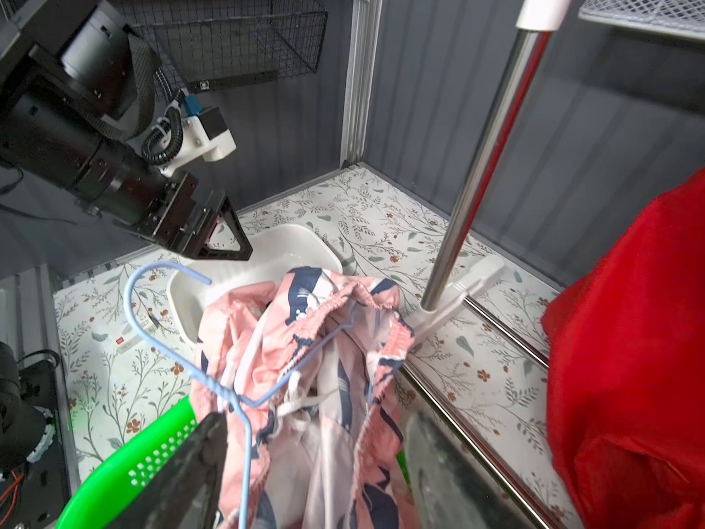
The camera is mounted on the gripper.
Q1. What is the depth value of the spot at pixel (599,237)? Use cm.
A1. Around 52.2 centimetres

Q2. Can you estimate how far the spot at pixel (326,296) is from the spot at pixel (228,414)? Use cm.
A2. Around 12.1 centimetres

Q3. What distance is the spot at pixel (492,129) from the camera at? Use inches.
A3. Around 10.7 inches

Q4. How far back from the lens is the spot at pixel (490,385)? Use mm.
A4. Around 429 millimetres

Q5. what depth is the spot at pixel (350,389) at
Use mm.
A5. Around 252 millimetres

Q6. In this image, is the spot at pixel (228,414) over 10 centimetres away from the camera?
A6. Yep

